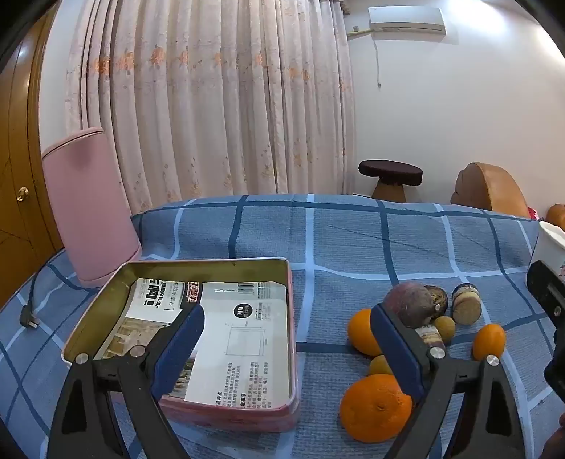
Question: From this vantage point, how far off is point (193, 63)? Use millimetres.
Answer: 856 millimetres

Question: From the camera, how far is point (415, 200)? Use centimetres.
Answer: 220.4 centimetres

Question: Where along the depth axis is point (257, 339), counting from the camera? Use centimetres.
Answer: 18.3 centimetres

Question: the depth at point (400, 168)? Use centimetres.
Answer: 180.4 centimetres

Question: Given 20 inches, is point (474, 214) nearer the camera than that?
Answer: yes

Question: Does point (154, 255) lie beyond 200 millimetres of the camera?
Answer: yes

